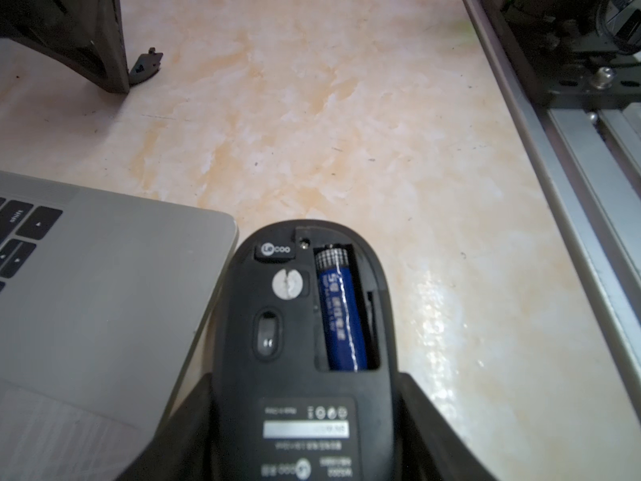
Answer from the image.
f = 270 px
Which is further off, the point at x=352, y=428 or the point at x=23, y=386?
the point at x=23, y=386

how far is the point at x=119, y=432 from the point at x=23, y=386 in real life
Use centimetres.
4.3 centimetres

distance from the point at x=608, y=432 to the point at x=488, y=406 in centimetres?
3.8 centimetres

Please tell me the depth of the point at x=488, y=406 as seen from the camera. Use centimetres.
10.1 centimetres

camera to the point at x=119, y=432 distance pls
Use centimetres.
8.8 centimetres

Tell me how far it is between the point at x=352, y=428 and the point at x=162, y=383. Use centimetres.
7.0 centimetres

Is the point at x=162, y=383 out past 4 centimetres from the camera?
yes

